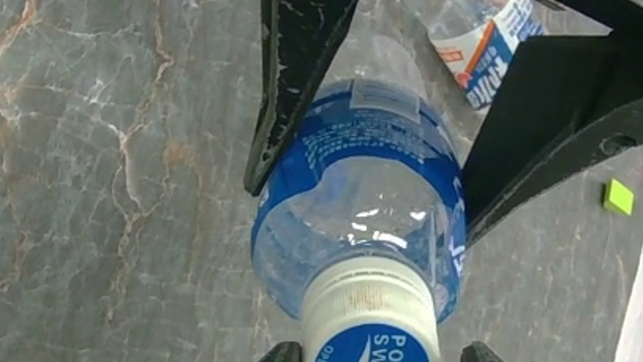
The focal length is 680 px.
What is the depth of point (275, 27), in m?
0.154
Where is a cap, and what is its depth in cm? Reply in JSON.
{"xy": [365, 315], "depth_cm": 13.9}
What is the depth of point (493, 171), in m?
0.207
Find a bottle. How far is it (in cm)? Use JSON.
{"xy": [360, 209], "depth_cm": 16.8}
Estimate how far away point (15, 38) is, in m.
0.288
